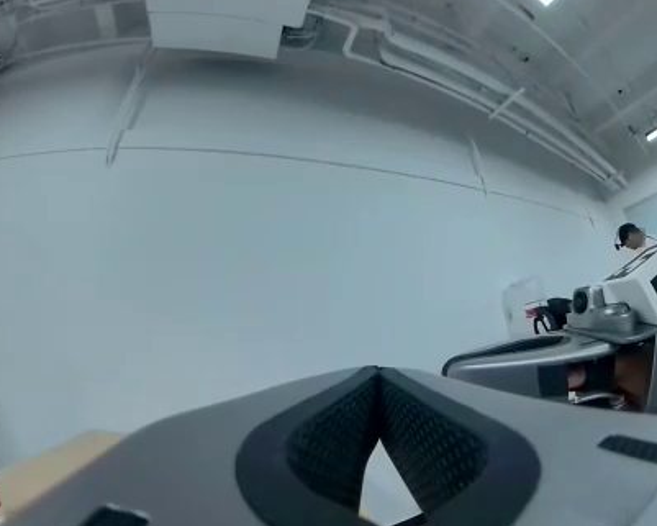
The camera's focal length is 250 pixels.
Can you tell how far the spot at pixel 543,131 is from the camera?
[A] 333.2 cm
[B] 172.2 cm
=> [B]
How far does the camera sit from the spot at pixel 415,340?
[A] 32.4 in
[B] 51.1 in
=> [B]
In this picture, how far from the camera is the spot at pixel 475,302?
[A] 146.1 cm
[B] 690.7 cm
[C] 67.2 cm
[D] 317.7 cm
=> [A]
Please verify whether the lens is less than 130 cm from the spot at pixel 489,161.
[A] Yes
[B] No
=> [B]
